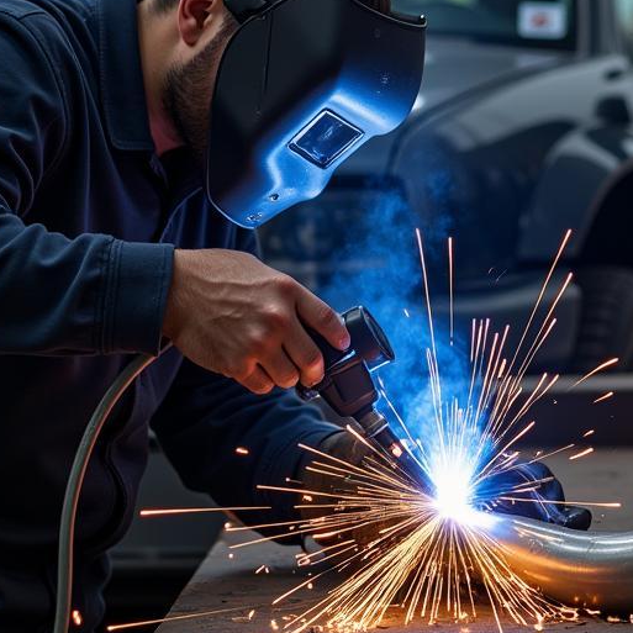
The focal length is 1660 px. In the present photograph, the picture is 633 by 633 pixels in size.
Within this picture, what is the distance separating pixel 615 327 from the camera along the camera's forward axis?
3.63 m

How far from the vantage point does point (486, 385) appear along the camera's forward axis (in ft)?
9.98

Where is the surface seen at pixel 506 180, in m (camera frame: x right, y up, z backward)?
(0.39, 0.28, -3.37)

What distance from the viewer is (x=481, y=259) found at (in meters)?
3.35

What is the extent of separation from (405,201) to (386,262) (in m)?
0.12

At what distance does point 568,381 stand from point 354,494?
93 centimetres

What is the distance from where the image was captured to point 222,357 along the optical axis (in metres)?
1.75

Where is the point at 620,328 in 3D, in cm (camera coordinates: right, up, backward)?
(67, -3, -364)

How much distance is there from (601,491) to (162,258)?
1081 millimetres

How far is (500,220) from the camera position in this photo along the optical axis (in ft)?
11.0

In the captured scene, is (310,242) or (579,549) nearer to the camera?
(579,549)

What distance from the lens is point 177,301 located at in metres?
1.73

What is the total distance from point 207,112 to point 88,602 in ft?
2.31

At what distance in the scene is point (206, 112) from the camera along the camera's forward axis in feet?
6.67

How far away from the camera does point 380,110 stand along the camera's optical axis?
6.65ft

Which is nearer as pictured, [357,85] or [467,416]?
[357,85]

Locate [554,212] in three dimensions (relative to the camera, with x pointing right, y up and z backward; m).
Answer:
(0.50, 0.22, -3.45)

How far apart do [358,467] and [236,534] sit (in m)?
0.33

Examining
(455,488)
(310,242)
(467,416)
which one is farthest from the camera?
(310,242)

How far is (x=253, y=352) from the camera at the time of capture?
1.76 m

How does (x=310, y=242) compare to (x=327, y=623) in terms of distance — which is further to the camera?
(x=310, y=242)

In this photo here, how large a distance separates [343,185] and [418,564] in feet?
4.12

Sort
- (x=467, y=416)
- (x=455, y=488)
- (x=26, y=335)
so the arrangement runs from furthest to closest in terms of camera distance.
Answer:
(x=467, y=416), (x=455, y=488), (x=26, y=335)
